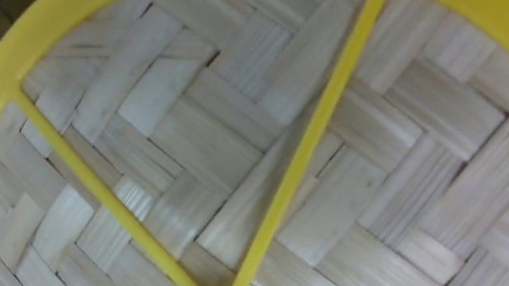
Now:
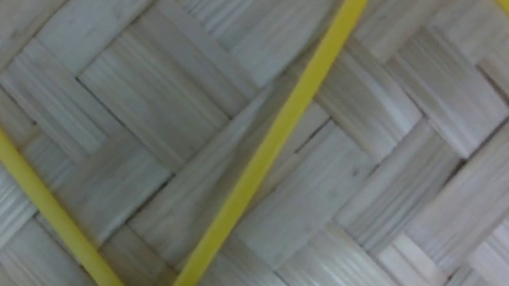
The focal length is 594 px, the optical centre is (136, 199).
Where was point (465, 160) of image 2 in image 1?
[466, 162]
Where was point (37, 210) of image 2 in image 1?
[131, 237]
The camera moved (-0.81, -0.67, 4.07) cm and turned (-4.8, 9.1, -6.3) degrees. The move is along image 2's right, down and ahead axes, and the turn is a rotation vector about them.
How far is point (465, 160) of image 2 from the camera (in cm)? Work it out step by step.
Same point in image 1: (466, 162)
Lens distortion: small
Without the rotation = (466, 162) rotated by (4.8, -9.1, 6.3) degrees = (358, 145)
Disparity in x = 358 - 465 = -107 px
Pixels from centre = 358 - 136 = 222 px
Depth = (focal length * move right - pixels from centre * move ahead) / disparity = (594 * (-0.81) - 222 * 4.07) / (-107) = (-481.14 - 903.54) / (-107) = -1384.68 / (-107) = 12.9 cm
